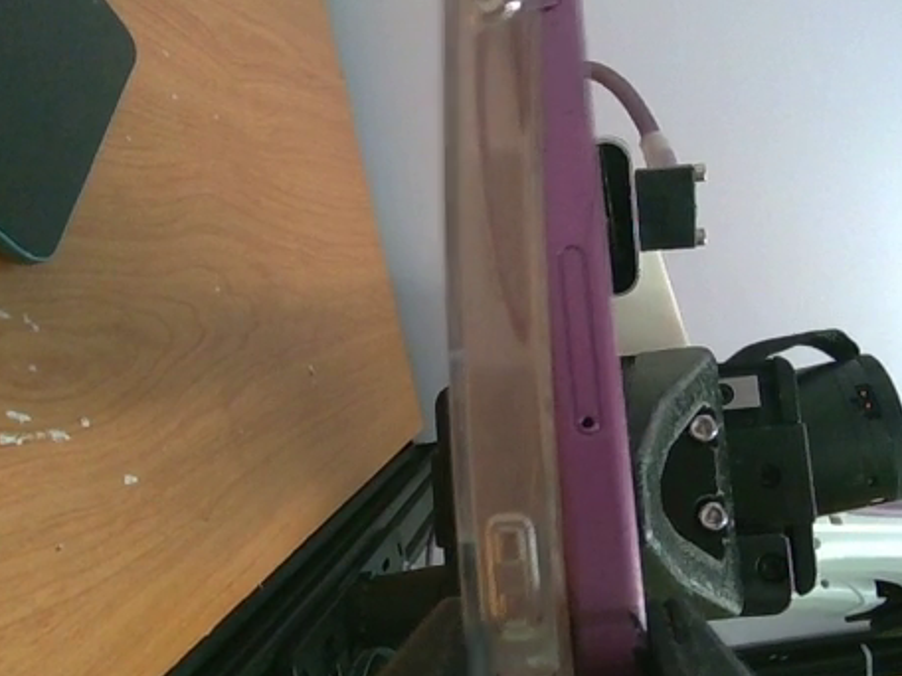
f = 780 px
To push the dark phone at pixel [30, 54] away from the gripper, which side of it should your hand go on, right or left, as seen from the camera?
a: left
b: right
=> b
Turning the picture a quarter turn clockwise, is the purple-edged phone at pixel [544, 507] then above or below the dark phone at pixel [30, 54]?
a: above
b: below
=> b
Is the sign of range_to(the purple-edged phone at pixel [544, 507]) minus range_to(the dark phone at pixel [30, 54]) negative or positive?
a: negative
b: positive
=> a
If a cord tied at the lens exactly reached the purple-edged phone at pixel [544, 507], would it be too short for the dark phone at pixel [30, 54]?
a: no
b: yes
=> b
